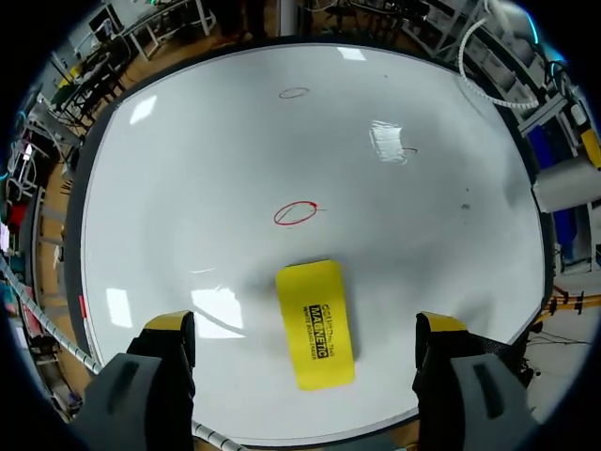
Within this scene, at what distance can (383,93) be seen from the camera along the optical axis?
0.698ft

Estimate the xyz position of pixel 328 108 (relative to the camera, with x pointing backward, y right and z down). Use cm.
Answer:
(-20.2, 2.7, -14.4)

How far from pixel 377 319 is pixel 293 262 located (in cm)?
9.5

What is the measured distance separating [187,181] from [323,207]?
146 millimetres

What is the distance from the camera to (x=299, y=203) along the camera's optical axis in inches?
7.07

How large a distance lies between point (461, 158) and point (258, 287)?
30.2cm

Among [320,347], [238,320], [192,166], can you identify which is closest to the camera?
[320,347]

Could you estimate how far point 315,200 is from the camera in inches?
7.11

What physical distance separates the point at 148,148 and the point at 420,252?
1.159 feet

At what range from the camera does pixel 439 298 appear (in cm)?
16.7

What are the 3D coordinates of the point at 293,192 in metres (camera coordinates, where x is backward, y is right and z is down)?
(-0.181, -0.011, -0.035)

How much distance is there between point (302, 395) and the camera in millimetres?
146

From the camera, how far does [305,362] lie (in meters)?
0.129

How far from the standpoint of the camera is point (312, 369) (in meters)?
0.128

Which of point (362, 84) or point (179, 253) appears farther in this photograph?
point (362, 84)

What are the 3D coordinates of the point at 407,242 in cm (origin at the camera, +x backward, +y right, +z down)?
(-17.6, 10.0, 1.3)

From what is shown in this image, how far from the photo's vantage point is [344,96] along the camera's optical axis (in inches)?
8.17

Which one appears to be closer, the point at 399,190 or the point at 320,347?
the point at 320,347

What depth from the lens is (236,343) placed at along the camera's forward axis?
6.07 inches

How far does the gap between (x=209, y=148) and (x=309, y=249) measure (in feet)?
0.504

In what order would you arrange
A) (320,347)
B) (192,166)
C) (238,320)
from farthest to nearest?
1. (192,166)
2. (238,320)
3. (320,347)

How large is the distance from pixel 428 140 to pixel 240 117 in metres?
0.236

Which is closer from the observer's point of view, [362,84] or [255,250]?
[255,250]
